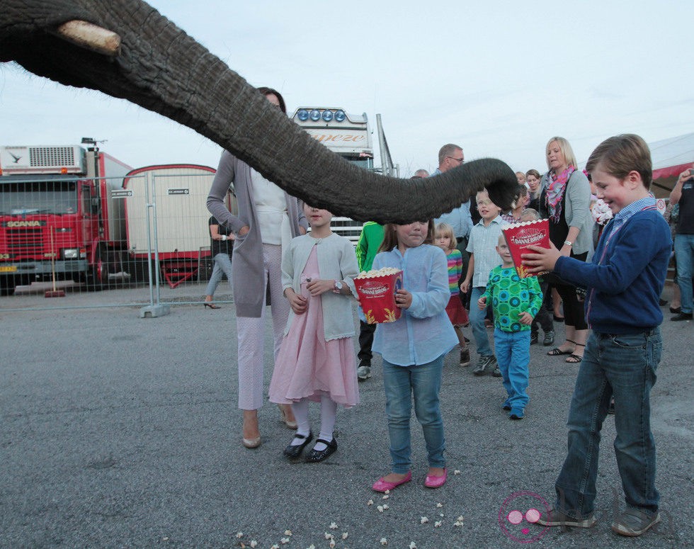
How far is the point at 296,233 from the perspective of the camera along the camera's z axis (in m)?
4.48

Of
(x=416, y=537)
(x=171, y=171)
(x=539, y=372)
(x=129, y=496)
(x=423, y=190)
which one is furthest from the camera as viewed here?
(x=171, y=171)

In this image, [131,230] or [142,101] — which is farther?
[131,230]

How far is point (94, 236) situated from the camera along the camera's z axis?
50.0ft

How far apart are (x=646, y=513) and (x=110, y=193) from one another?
13.6 meters

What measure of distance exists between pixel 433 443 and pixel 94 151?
17.1m

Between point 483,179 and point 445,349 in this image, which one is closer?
point 483,179

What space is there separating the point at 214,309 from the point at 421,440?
26.0 ft

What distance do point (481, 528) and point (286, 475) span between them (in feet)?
4.24

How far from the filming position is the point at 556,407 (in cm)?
474

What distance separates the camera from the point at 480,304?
557cm

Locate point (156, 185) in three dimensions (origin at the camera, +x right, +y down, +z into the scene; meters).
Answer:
(-4.28, -2.01, 13.02)

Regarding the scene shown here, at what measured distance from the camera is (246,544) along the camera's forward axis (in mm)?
2867

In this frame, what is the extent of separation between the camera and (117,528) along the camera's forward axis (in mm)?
3039

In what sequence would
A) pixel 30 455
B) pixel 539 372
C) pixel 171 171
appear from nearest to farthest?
pixel 30 455 < pixel 539 372 < pixel 171 171

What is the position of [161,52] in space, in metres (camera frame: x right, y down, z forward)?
(-0.58, -0.69, 1.80)

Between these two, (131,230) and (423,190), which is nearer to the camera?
(423,190)

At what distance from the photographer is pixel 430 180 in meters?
2.32

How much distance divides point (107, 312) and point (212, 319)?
9.75ft

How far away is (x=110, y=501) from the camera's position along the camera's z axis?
3354 mm

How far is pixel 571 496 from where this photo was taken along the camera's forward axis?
114 inches

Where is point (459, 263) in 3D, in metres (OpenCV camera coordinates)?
(1.24, -0.12, 6.35)

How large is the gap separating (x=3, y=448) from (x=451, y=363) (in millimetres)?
4326
